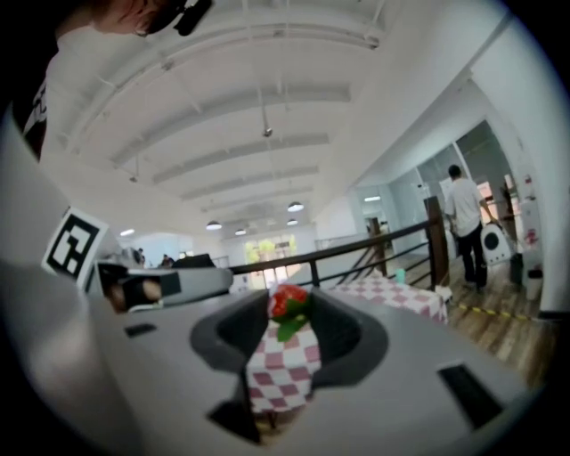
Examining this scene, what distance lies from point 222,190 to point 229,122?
248.5 cm

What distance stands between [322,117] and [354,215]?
2.57 meters

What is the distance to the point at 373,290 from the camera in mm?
653

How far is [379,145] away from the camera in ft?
5.30

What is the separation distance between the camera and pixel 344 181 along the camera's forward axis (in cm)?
309.5

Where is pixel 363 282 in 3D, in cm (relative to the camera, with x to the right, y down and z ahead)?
(51.9, 39.6, 80.2)

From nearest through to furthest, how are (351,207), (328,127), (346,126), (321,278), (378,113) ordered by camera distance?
(321,278) → (378,113) → (346,126) → (328,127) → (351,207)

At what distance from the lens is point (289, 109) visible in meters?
2.02

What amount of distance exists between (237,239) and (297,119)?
5194 mm

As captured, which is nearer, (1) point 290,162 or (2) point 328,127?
(2) point 328,127

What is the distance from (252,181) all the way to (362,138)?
3446 mm

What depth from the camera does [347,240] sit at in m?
2.48

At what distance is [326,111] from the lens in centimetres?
225.3

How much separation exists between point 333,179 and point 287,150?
156.9cm

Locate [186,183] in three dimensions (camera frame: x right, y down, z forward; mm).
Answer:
(-3229, -1309, 3573)

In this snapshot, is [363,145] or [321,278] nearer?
[321,278]

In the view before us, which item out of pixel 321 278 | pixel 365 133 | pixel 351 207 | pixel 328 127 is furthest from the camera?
pixel 351 207

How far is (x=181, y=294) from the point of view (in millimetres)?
89

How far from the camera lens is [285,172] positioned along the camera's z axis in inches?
172.45

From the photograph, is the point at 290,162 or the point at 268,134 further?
the point at 290,162

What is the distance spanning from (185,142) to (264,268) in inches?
129.50

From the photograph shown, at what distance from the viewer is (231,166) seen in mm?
3457

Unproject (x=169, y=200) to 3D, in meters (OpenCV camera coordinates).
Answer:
(-4.205, -0.857, 3.810)
